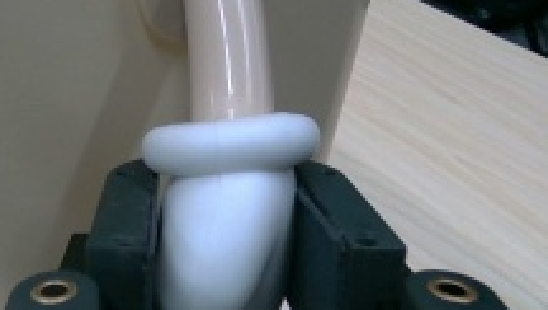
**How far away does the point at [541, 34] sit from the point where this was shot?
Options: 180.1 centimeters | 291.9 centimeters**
180.1 centimeters

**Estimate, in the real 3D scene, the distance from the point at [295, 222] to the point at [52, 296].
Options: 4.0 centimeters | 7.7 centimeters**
4.0 centimeters

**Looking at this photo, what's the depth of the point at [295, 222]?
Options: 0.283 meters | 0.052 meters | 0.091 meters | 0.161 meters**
0.091 meters

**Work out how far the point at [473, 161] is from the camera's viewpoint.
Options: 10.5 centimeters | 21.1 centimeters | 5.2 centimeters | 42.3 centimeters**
42.3 centimeters

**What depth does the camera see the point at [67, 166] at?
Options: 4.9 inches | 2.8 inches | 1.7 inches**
4.9 inches

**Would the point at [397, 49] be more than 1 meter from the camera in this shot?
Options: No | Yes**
No

